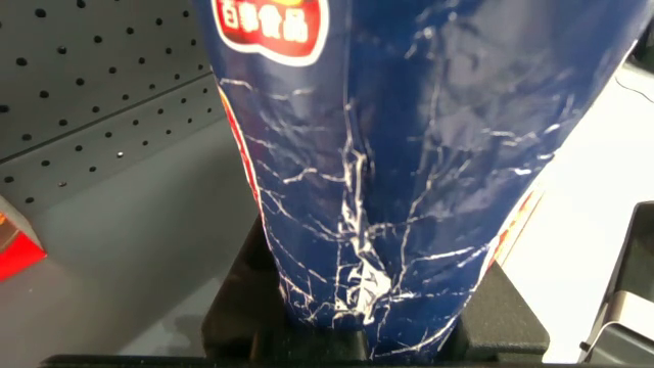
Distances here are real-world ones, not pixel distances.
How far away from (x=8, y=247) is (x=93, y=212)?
55 millimetres

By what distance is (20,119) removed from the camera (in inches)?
8.67

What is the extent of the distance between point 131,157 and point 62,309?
0.136m

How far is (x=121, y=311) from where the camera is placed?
21.1cm

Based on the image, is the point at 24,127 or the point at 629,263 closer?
the point at 24,127

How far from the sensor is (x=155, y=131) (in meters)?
0.301

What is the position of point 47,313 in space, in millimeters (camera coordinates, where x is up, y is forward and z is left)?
(-76, 203, 172)

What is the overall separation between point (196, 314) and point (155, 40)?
209mm

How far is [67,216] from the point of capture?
10.01 inches

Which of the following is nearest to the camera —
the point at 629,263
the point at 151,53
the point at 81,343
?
the point at 81,343

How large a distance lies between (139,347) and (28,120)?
17.0 cm

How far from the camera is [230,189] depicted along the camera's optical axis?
0.294 m

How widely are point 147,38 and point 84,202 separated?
139 mm

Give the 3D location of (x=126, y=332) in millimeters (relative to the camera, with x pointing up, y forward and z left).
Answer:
(-88, 203, 124)

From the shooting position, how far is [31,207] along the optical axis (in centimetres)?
24.7

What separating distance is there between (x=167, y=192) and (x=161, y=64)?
0.106 m

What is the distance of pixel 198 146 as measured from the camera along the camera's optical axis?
32.5 cm

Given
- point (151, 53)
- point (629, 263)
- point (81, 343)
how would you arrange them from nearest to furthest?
point (81, 343) < point (151, 53) < point (629, 263)

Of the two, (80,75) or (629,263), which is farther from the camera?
(629,263)

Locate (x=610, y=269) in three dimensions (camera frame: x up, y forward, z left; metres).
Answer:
(-0.095, 0.396, -0.338)

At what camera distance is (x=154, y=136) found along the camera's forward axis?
302 mm

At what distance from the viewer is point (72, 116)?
9.58 inches

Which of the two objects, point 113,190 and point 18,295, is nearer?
point 18,295
